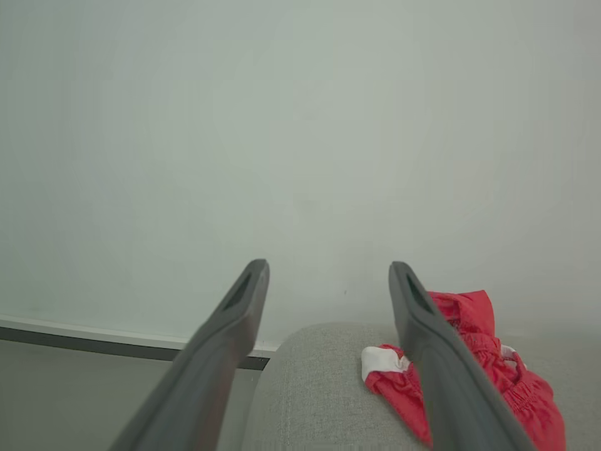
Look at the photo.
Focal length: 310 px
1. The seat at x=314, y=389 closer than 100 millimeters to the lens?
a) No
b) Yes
a
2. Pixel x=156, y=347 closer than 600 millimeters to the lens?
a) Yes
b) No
b
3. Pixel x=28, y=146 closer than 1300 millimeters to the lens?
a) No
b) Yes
b
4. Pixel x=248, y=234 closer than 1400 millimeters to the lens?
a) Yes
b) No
a
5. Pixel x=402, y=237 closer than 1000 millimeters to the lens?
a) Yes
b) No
a
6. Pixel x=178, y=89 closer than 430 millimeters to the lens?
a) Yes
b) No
b
